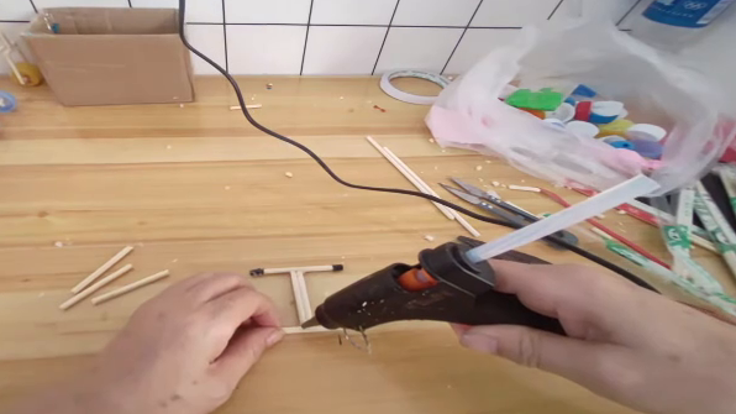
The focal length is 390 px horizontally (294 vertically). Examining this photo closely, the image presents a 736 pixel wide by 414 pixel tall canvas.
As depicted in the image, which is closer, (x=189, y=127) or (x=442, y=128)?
(x=189, y=127)

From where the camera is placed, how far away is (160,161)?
334mm

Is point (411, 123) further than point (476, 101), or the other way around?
point (411, 123)

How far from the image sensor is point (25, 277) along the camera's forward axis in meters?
0.226

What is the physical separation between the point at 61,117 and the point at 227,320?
357mm

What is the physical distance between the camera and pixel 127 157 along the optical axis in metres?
0.328

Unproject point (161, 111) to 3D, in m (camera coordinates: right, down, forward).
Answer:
(-0.227, -0.140, 0.382)

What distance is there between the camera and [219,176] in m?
0.333

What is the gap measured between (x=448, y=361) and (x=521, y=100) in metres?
0.374

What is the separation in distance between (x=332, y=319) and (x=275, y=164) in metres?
0.206

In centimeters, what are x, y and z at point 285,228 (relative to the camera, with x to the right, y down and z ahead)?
(-6.7, 2.3, 31.1)

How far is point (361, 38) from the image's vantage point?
0.468m

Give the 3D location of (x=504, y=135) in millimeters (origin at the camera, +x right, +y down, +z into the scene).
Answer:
(127, -93, 407)

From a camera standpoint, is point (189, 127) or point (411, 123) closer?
point (189, 127)

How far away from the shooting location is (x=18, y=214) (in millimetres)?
257

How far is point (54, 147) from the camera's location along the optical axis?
12.50 inches

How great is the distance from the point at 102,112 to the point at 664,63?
0.535 m

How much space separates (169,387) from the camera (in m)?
0.173

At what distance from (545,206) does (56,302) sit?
40.5 centimetres

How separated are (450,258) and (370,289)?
0.047 meters

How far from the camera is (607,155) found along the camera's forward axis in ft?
1.347
